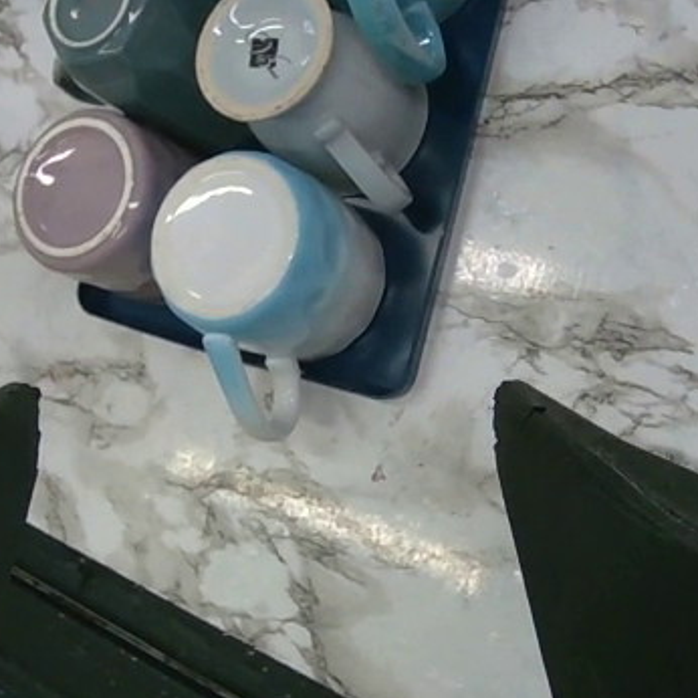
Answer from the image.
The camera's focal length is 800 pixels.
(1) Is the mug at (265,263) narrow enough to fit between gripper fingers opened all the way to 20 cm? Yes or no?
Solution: Yes
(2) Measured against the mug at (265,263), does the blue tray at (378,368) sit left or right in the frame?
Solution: right
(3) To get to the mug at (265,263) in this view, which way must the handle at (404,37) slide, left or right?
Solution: left
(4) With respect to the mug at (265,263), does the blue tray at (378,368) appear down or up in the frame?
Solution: down
